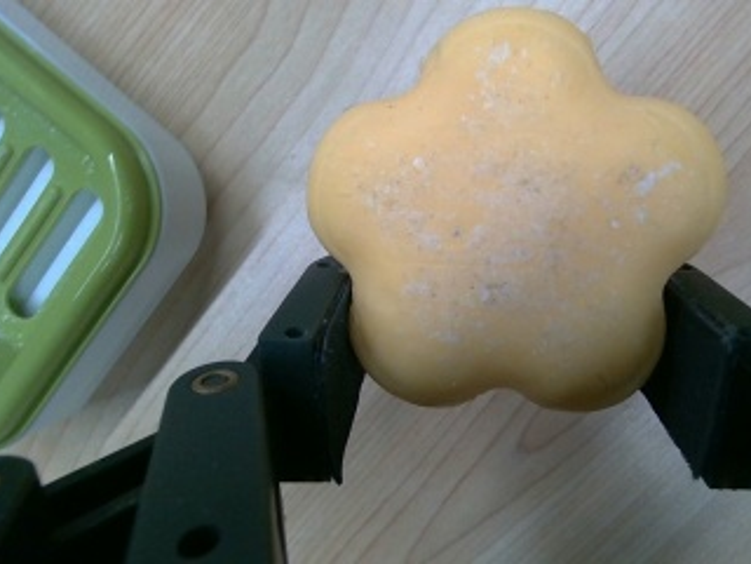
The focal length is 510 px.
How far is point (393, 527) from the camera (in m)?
0.148
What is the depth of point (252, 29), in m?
0.134
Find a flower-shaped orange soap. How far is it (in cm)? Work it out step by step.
Position in the image: (517, 205)
Edge pixels: (351, 111), (663, 345)
Apparent size = √((663 − 351)² + (345 − 111)²) = 390 px
True size ≈ 6.1 cm
Distance = focal length × true size / apparent size = 510 × 6.1 / 390 = 8.0 cm
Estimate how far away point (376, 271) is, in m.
0.078
